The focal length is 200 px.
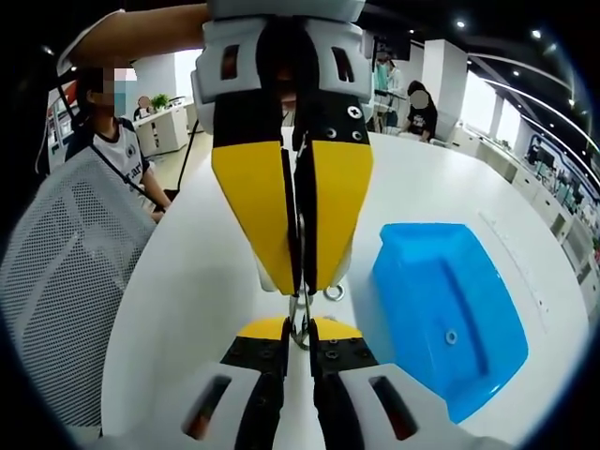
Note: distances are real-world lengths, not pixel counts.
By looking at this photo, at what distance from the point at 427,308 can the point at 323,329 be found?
0.129 meters

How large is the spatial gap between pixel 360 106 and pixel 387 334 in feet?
0.533

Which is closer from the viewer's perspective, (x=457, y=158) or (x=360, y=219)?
(x=360, y=219)

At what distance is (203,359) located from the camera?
0.116 m

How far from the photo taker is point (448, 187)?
34.6 centimetres

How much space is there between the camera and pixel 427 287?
0.554 ft

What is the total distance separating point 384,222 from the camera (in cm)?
24.5

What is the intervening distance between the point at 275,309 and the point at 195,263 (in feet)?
0.324

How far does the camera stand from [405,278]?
0.403 ft

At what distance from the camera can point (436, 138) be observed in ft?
5.333

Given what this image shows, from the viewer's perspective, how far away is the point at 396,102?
1.606 m

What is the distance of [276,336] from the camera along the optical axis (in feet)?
0.267

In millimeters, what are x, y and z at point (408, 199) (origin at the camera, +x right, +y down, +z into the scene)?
(175, -50, 292)

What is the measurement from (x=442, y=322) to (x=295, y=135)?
0.196 m

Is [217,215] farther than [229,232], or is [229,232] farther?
[217,215]

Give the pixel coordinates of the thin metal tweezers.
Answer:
[298,318]

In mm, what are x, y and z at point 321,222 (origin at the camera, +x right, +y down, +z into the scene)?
(6, -2, 58)

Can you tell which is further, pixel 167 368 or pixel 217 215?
pixel 217 215
